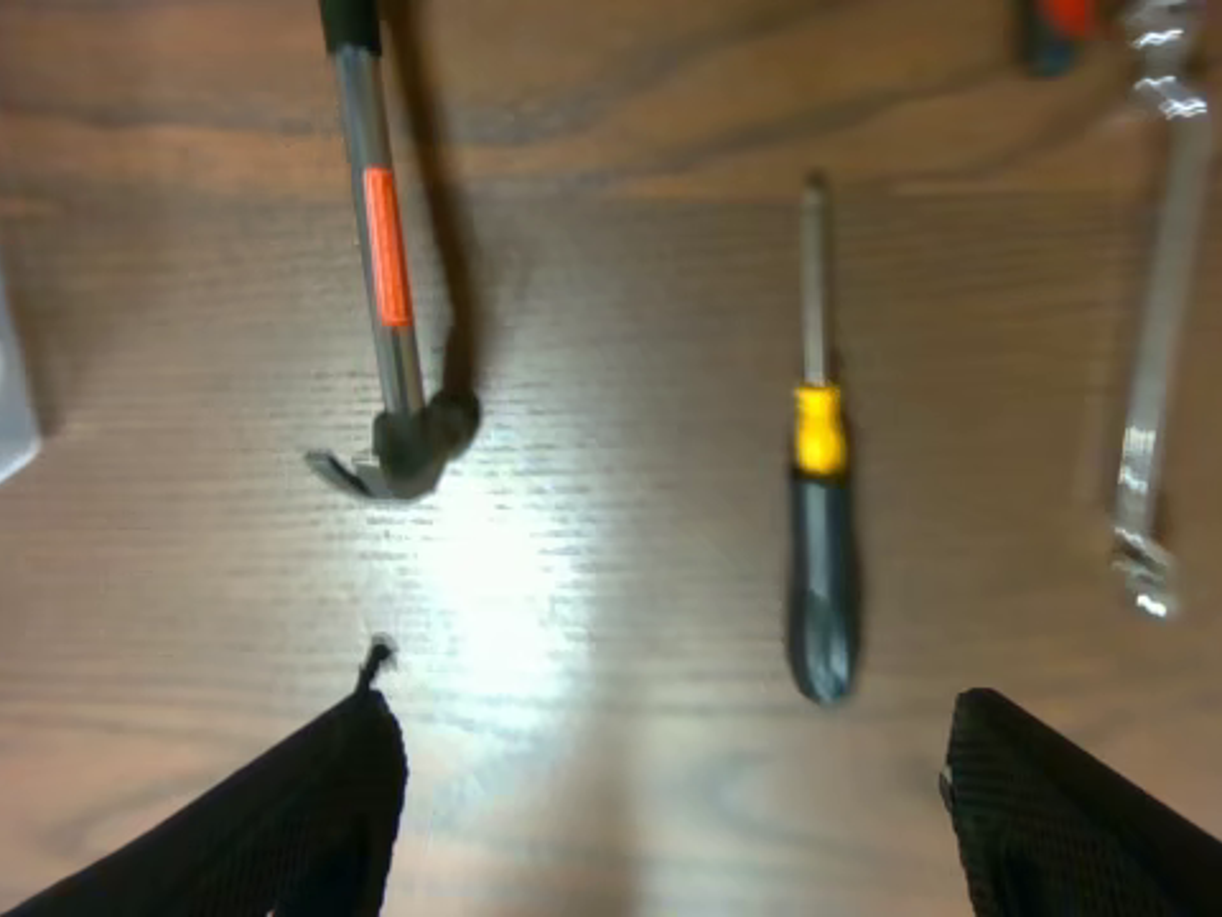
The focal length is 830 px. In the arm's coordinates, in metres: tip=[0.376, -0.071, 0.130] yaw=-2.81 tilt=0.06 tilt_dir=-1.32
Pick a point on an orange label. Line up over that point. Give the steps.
Orange label: at (390, 291)
Where the gripper would land: (670, 395)
Gap right in the image ≈ -0.065 m
Gap up in the image ≈ 0.033 m
Image right, in the arm's axes = (cos(yaw), sin(yaw)) = (cos(-2.81), sin(-2.81)) = (-0.946, -0.326)
Image up, in the arm's axes = (-sin(yaw), cos(yaw)) = (0.326, -0.946)
Move = gap right × image right + gap up × image up = -0.065 × (-0.946, -0.326) + 0.033 × (0.326, -0.946) = (0.072, -0.010) m
Target = tip + move = (0.376, -0.071) + (0.072, -0.010) = (0.448, -0.081) m
Distance to move = √(0.072² + (-0.010)²) = 0.073 m
Already lined up (within 0.02 m)? 0.073 ≥ 0.02, so no
